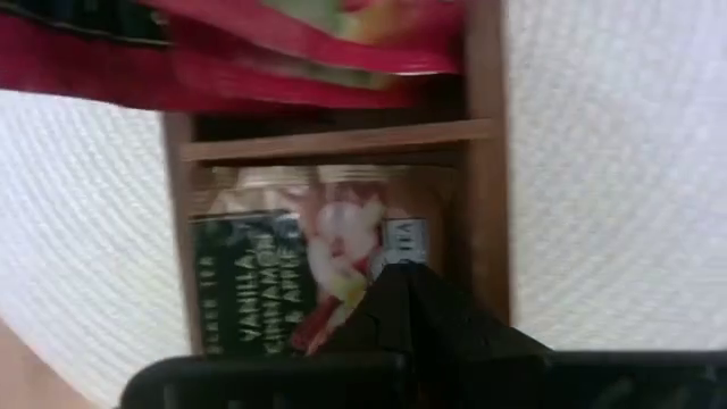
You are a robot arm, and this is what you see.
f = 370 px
the spot at <704, 243> camera depth (millimeters): 115
the beige tea sachet at <284, 278> camera depth (millimeters): 102
the spot at <315, 248> camera depth (millimeters): 102
the spot at <123, 283> camera depth (millimeters): 148
the spot at <242, 261> camera depth (millimeters): 102
the spot at <518, 217> camera depth (millimeters): 124
